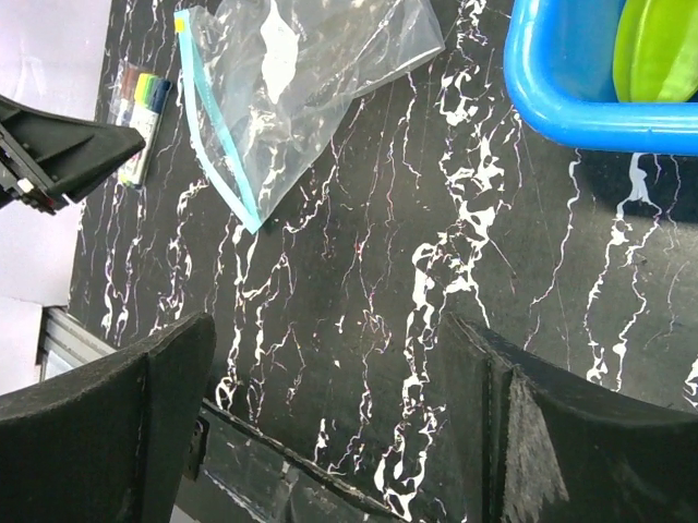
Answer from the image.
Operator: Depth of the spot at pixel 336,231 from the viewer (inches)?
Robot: around 16.6 inches
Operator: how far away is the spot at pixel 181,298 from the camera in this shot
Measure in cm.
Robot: around 54.8 centimetres
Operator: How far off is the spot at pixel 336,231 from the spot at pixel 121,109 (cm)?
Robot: around 39.3 centimetres
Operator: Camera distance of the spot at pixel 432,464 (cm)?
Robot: around 35.6 centimetres
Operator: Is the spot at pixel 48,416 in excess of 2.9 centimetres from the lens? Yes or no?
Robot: yes
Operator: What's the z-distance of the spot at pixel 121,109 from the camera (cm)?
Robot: around 62.2 centimetres
